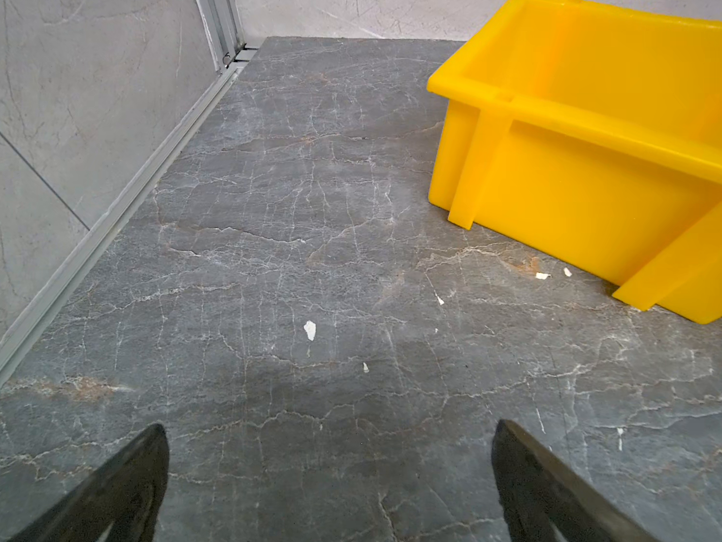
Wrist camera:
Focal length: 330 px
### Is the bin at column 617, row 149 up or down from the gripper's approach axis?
Up

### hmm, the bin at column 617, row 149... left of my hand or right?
Right

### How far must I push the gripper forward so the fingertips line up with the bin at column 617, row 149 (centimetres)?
About 7.2cm

